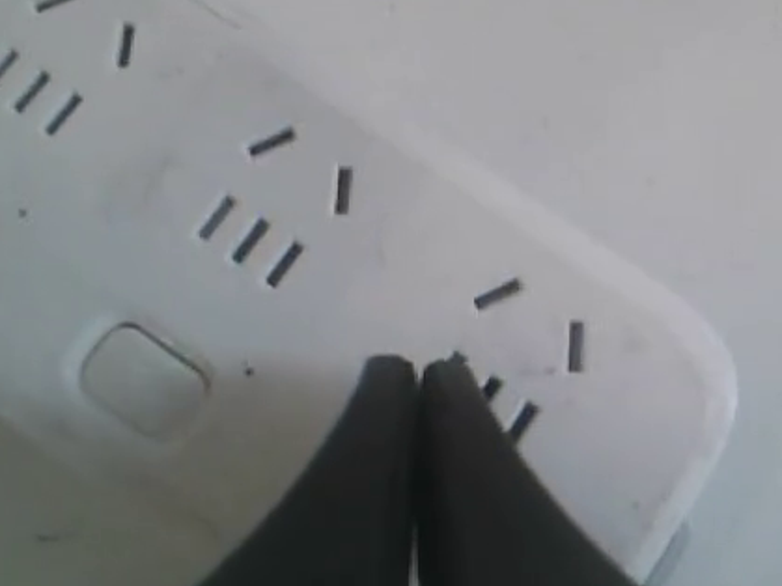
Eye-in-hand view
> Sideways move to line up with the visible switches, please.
0.046m to the left
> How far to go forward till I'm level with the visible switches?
0.032m
